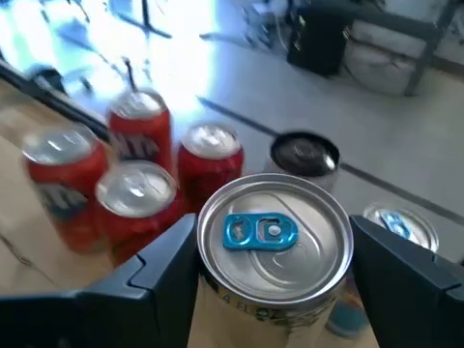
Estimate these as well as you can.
Input: To end up at the blue-and-silver can seen at (401, 221), should the dark-topped can seen at (304, 155) be nudged left or right?
Output: right
Input: Toward the blue-and-silver can seen at (401, 221) in the image: is the dark-topped can seen at (304, 155) moved up or down?
Output: down
